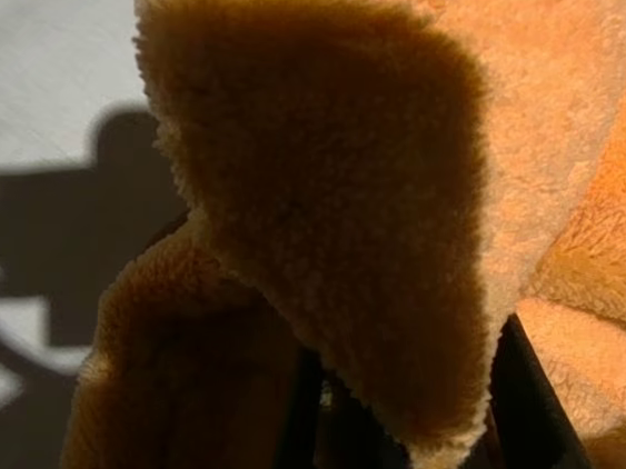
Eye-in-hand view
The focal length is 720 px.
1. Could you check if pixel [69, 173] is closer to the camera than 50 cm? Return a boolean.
True
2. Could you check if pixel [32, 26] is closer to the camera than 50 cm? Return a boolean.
True
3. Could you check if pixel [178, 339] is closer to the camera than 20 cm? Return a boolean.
True
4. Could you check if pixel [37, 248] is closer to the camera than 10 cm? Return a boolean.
False
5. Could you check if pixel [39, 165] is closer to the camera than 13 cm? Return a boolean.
False
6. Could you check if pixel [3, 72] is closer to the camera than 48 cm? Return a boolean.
True
